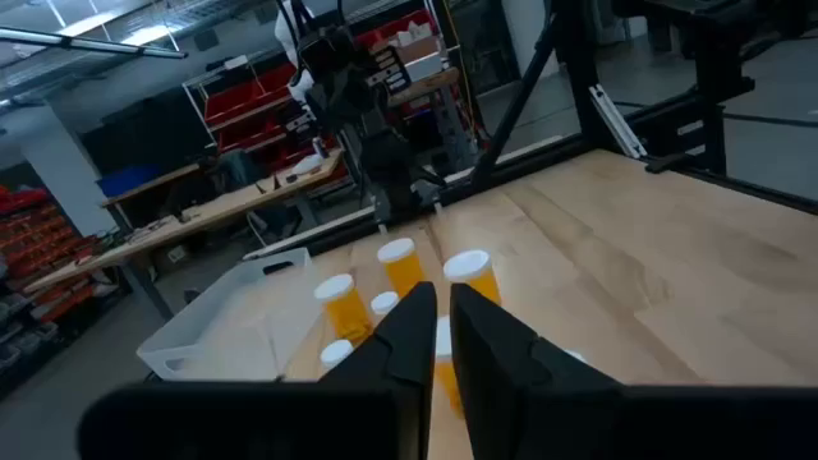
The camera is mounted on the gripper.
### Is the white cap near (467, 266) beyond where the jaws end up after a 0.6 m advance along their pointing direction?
nope

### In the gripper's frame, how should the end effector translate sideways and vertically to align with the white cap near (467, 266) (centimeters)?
4 to the right, 10 down

